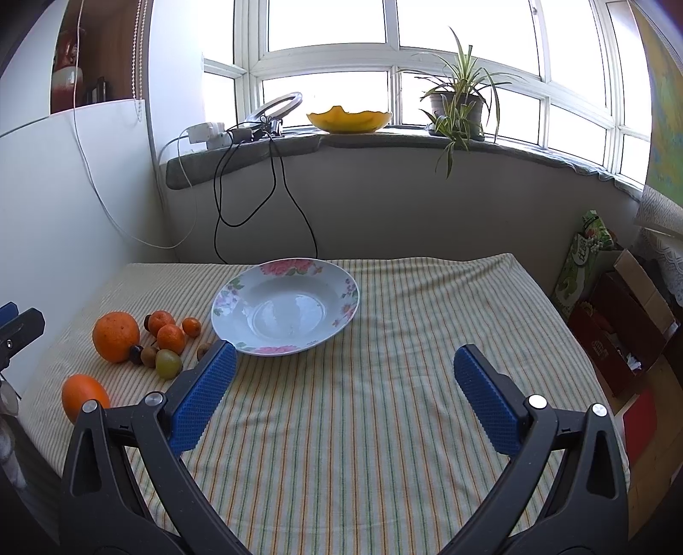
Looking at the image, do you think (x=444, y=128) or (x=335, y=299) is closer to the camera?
(x=335, y=299)

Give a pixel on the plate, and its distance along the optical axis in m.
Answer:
(285, 305), 0.330 m

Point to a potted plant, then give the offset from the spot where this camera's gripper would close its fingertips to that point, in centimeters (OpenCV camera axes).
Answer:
(457, 107), offset (21.8, -34.7, 26.9)

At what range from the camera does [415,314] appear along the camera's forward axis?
31.4 centimetres

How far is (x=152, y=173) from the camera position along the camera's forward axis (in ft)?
1.761

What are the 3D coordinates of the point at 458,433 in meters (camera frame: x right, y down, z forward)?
(0.097, 0.137, 0.173)

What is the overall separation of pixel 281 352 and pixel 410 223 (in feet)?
1.490

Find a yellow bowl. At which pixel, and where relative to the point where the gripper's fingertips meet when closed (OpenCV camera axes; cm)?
[348, 120], offset (1.0, -34.4, 34.9)

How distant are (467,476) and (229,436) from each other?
0.658ft

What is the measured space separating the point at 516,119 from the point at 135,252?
175.6 cm

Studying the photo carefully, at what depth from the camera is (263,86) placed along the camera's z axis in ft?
3.477

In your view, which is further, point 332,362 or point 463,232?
point 463,232

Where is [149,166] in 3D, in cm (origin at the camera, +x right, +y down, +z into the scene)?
(-51.6, -27.6, 52.0)

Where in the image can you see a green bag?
(585, 265)

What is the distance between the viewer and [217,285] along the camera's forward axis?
0.383 metres

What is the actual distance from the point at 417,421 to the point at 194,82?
1.021 m

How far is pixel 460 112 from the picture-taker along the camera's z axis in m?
0.381

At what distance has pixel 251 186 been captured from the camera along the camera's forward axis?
0.557 metres

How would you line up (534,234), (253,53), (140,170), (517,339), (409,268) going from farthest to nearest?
(253,53) > (534,234) > (140,170) > (409,268) > (517,339)

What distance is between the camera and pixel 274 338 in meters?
0.281

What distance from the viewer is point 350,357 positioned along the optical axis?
0.859ft
